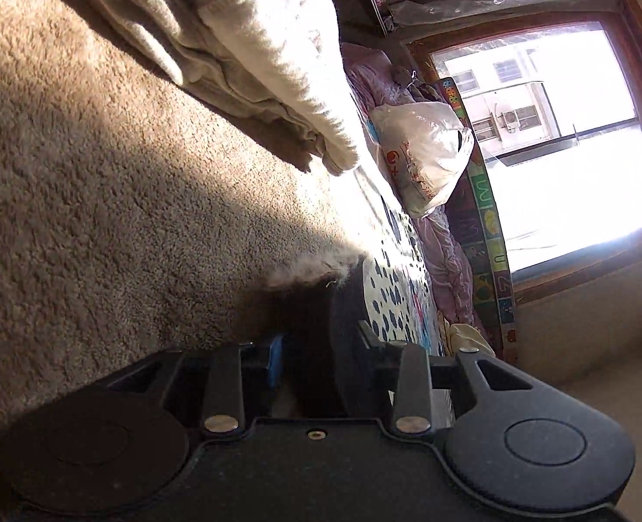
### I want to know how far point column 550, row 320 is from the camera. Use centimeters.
153.6 centimeters

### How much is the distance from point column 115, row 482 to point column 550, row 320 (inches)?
81.5 inches

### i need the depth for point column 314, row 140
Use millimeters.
247 millimeters

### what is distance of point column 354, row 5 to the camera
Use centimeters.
133.1 centimeters

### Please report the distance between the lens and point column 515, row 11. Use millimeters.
1079 millimeters

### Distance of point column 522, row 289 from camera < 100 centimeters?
no

